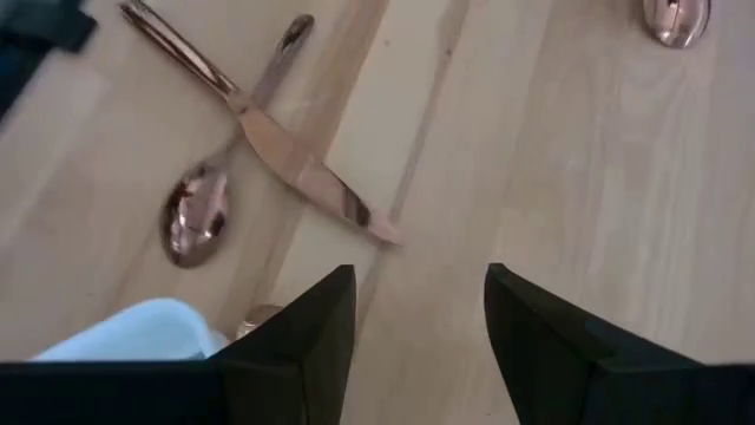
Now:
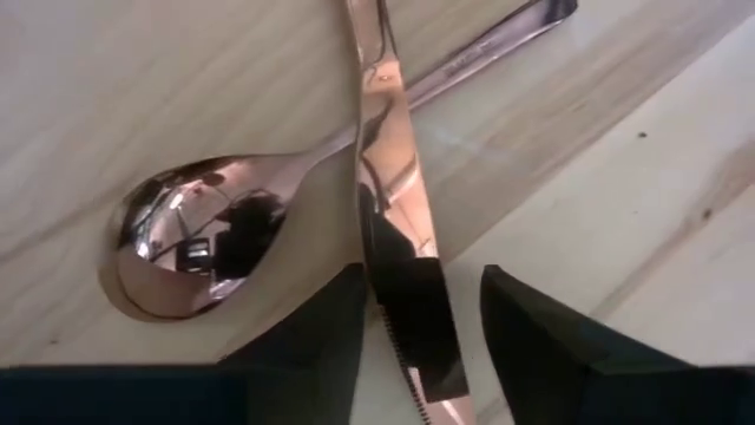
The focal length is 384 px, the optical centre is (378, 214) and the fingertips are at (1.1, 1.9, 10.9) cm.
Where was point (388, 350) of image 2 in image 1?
[320, 216]
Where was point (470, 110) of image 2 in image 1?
[294, 90]
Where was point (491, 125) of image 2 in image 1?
[308, 90]
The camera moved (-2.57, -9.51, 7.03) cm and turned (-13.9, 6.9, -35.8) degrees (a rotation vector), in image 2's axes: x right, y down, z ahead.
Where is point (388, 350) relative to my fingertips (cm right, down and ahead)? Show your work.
Match in image 1: (320, 216)
Lens distortion: small
With the camera's turn undone = (320, 216) rotated by (13.9, -6.9, 35.8) degrees = (311, 74)
Disparity in y = 74 − 350 = -276 px
Pixels from centre = 74 − 214 = -140 px
Depth = (focal length × move down − pixels from centre × move ahead) ÷ disparity = (384 × (-9.51) − (-140) × 7.03) ÷ (-276) = (-3651.84 − (-984.2)) ÷ (-276) = -2667.64 ÷ (-276) = 9.7 cm
Right of the camera = (x − centre x) × depth ÷ focal length = (388 − 378) × 9.7 ÷ 384 = 0.3 cm
Down from the camera = (y − centre y) × depth ÷ focal length = (350 − 214) × 9.7 ÷ 384 = 3.4 cm
Offset = (right, down, depth) − fingertips = (0.3, 3.4, 9.7) − (1.1, 1.9, 10.9) = (-0.8, 1.5, -1.2) cm
Is that point where the fingertips would close? maybe
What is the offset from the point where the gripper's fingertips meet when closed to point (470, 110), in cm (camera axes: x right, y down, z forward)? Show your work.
Match in image 1: (294, 90)
Lens distortion: small
With the camera's turn undone = (294, 90) rotated by (13.9, -6.9, 35.8) degrees = (368, -69)
Disparity in y = -69 − 110 = -179 px
Pixels from centre = -69 − 214 = -283 px
Depth = (focal length × move down − pixels from centre × move ahead) ÷ disparity = (384 × (-9.51) − (-283) × 7.03) ÷ (-179) = (-3651.84 − (-1989.49)) ÷ (-179) = -1662.35 ÷ (-179) = 9.3 cm
Right of the camera = (x − centre x) × depth ÷ focal length = (470 − 378) × 9.3 ÷ 384 = 2.2 cm
Down from the camera = (y − centre y) × depth ÷ focal length = (110 − 214) × 9.3 ÷ 384 = -2.5 cm
Offset = (right, down, depth) − fingertips = (2.2, -2.5, 9.3) − (1.1, 1.9, 10.9) = (1.1, -4.4, -1.6) cm
Is that point where the fingertips would close? no
